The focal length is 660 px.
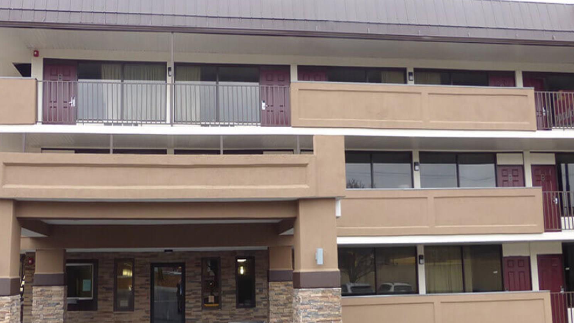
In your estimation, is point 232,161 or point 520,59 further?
point 520,59

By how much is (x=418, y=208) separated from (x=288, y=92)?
190 inches

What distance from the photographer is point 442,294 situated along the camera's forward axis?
16.9 metres

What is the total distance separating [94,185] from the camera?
11.8 meters

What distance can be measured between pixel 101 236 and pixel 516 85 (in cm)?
1295

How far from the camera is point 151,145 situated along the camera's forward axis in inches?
726

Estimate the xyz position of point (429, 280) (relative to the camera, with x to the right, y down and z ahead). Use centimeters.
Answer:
(410, 345, 1909)

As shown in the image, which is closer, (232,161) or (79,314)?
(232,161)

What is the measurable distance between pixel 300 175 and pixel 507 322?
8026 millimetres

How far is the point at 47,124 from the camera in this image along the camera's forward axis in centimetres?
1677

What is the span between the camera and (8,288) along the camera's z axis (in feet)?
37.4

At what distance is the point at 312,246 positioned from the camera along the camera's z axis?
12375 millimetres

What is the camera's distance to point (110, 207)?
1213 cm

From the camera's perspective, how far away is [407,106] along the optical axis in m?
17.6

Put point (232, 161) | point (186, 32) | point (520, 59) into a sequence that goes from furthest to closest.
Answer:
point (520, 59) → point (186, 32) → point (232, 161)

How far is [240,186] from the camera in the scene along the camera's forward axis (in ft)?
39.8

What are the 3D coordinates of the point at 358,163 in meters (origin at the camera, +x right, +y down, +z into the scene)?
(2.10, 0.06, 19.24)

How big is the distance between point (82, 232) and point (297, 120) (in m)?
5.97

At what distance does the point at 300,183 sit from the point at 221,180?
1.48m

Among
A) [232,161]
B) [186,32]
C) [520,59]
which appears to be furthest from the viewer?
[520,59]

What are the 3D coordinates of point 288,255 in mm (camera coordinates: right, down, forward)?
(29, 2560, 17956)

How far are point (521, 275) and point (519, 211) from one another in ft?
8.54

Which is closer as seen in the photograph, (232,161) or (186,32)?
(232,161)
